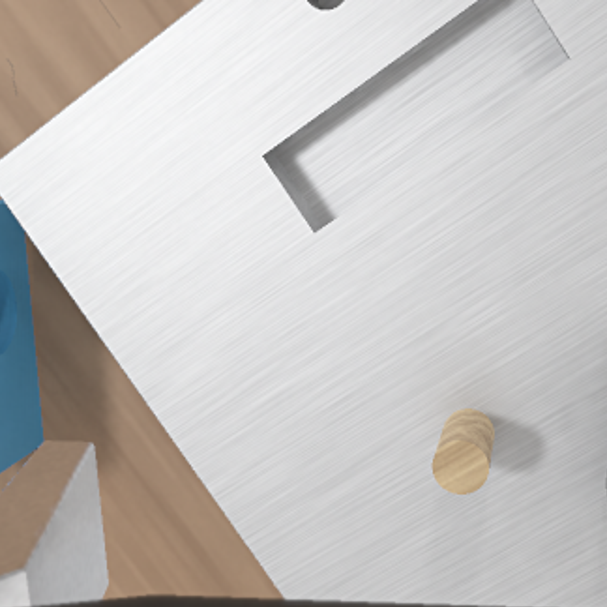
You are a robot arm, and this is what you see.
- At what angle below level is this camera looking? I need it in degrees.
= 73
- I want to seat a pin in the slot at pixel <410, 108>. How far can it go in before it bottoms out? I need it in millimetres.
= 11
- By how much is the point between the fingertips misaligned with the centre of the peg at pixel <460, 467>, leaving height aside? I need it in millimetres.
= 34
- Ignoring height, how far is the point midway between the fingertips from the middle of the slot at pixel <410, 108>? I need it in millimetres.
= 45
